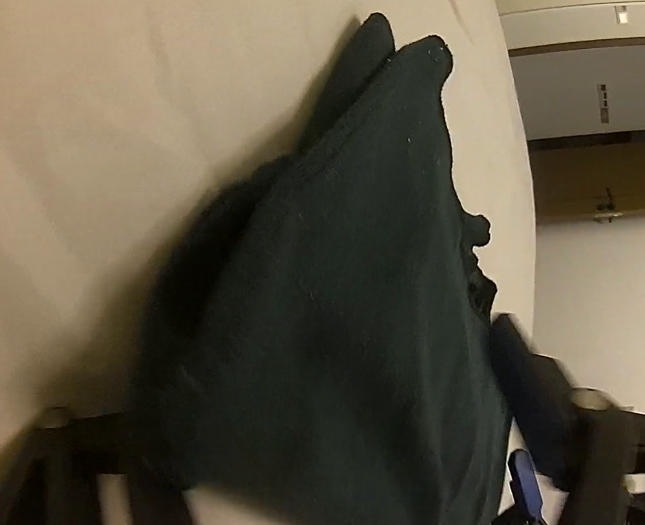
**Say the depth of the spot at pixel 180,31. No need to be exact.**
8 cm

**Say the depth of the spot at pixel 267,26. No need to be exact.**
11 cm

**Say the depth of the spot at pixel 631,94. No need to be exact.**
222 cm

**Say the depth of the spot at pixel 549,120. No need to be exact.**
275 cm

